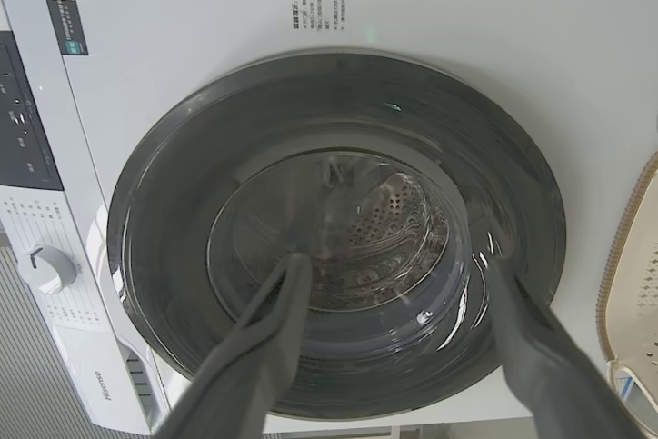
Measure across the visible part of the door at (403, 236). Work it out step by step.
Real span ≈ 44.2 cm
Edge pixels: (113, 236), (565, 236)
Span in the image = 565 - 113 = 452 px
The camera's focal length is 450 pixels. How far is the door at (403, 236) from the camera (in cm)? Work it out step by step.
Distance = focal length · real span / span in the image = 450 · 44.2 / 452 = 44.0 cm
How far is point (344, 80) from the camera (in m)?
0.363
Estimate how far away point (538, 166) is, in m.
0.418
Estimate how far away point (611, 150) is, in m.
0.467
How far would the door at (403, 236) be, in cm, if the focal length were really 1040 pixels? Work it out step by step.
Distance = focal length · real span / span in the image = 1040 · 44.2 / 452 = 101.7 cm
